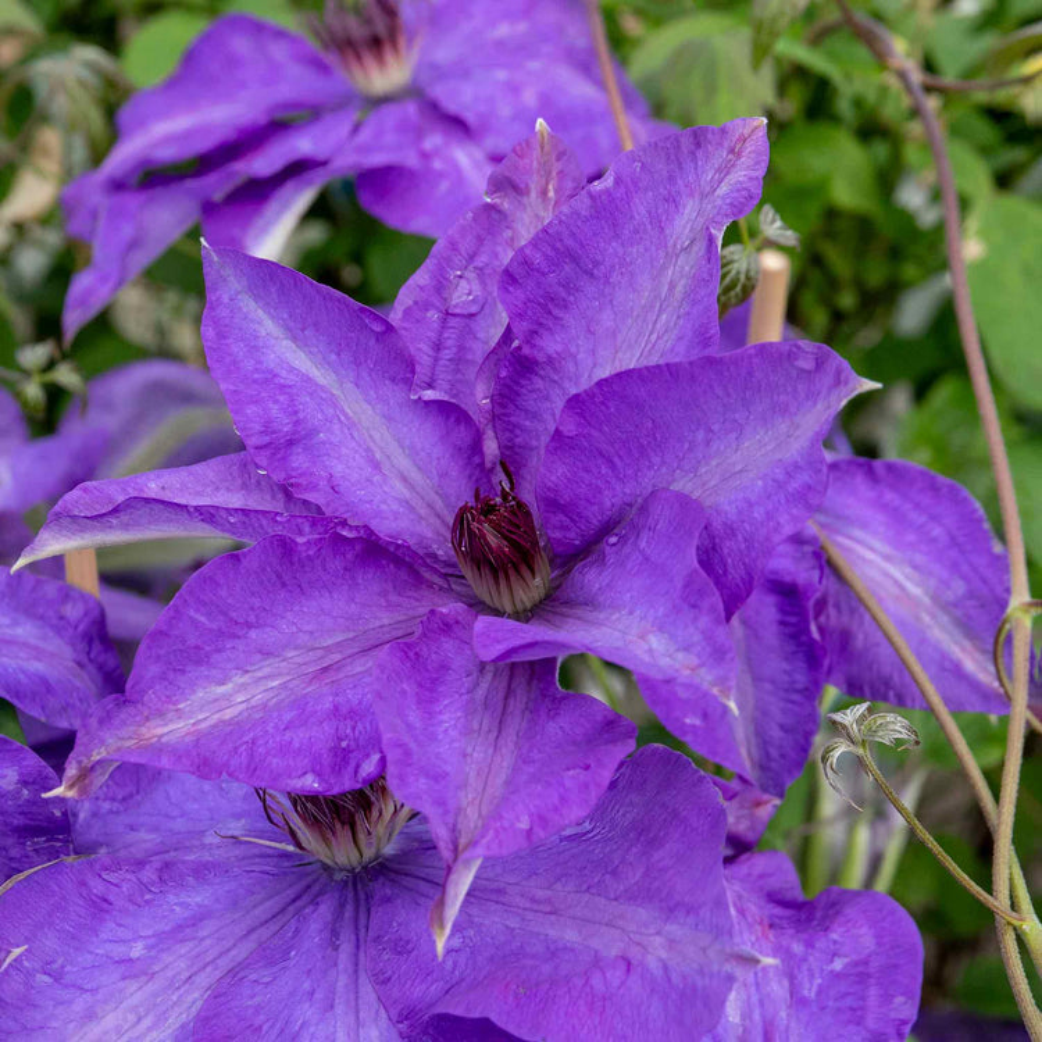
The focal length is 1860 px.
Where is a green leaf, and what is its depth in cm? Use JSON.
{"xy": [702, 71], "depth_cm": 41.5}
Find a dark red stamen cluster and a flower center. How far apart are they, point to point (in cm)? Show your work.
Dark red stamen cluster: at (339, 823), depth: about 29.6 cm
Flower center: at (502, 550), depth: about 28.1 cm
Offset in the image plane: about 5.1 cm
Depth offset = 29.6 - 28.1 = 1.5 cm
Total distance = sqrt(offset in the image plane^2 + depth offset^2) = sqrt(5.1^2 + 1.5^2) = 5.3 cm
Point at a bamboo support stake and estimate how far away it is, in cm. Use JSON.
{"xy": [770, 299], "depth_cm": 32.7}
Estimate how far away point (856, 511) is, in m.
0.336
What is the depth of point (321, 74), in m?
0.441
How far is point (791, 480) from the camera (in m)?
0.265
